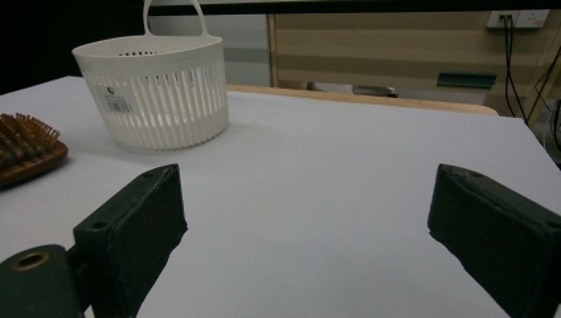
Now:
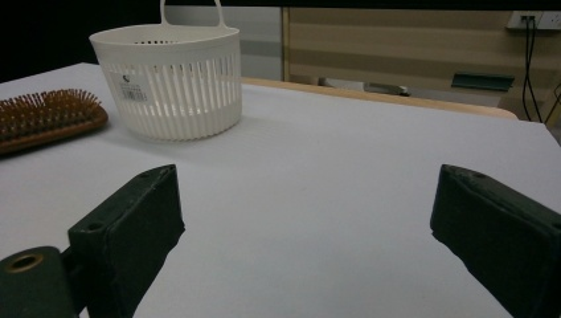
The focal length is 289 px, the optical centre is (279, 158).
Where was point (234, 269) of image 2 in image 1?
[225, 277]
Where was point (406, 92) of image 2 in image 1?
[394, 93]
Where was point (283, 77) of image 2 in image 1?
[272, 83]
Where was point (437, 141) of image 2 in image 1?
[422, 139]
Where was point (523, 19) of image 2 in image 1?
[501, 18]
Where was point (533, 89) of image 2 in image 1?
[515, 85]
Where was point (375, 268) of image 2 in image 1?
[364, 268]
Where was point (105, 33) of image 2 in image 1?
[88, 46]
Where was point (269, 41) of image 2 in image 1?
[256, 48]
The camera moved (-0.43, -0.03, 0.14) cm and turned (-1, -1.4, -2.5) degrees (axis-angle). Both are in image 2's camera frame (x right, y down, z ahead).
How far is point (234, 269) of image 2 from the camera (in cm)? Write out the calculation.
Match in image 1: (225, 277)
Lens distortion: small
Without the rotation = (225, 277) rotated by (1, 1.4, 2.5) degrees = (228, 268)
Disparity in x = 228 − 234 = -6 px, too small to triangulate
Depth ≈ 17.1 cm
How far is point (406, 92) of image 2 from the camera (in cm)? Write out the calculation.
Match in image 1: (394, 93)
Lens distortion: small
Without the rotation = (394, 93) rotated by (1, 1.4, 2.5) degrees = (406, 92)
Disparity in x = 406 − 406 = 0 px, too small to triangulate
Depth ≈ 135.4 cm
